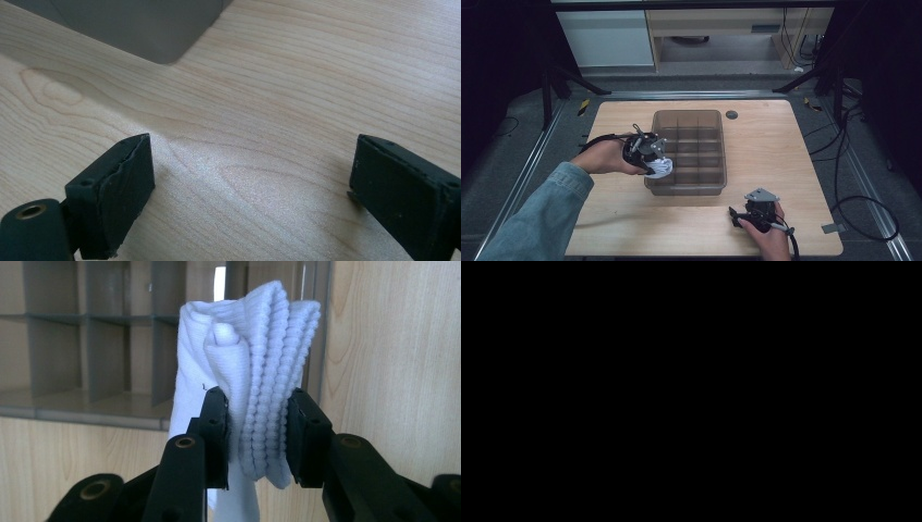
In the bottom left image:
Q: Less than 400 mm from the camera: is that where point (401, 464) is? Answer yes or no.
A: yes
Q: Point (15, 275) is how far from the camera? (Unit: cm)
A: The depth is 24.9 cm.
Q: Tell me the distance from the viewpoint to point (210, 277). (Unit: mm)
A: About 220 mm from the camera.
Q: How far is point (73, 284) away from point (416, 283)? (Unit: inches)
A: 12.7 in or so.
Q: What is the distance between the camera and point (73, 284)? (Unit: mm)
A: 240 mm, roughly.
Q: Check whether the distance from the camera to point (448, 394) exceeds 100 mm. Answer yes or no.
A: yes
